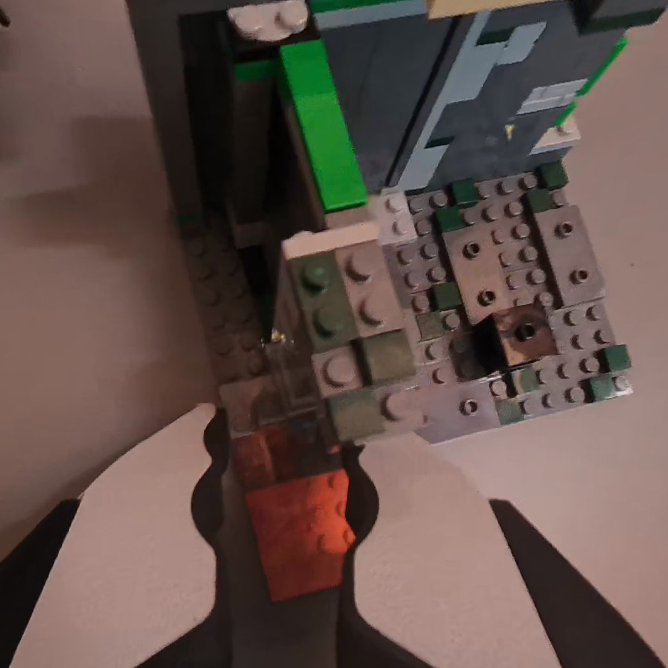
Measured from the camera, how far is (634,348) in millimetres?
183

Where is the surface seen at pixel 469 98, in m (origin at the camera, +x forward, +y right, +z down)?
(0.145, 0.032, -0.055)

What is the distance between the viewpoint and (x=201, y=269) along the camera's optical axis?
15.8cm

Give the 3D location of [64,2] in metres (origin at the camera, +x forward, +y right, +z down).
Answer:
(0.189, -0.091, -0.107)

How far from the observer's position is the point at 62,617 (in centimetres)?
6.1

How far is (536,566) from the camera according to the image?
77mm

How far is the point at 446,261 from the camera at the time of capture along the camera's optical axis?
6.82 inches

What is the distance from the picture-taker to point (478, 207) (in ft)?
0.599

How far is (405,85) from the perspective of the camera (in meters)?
0.135

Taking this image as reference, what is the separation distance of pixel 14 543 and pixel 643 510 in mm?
193

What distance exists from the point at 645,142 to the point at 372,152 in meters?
0.116

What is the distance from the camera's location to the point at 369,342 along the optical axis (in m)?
0.084

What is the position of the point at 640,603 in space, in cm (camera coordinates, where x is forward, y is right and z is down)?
(15.3, 9.5, 8.4)

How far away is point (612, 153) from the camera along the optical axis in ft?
0.679
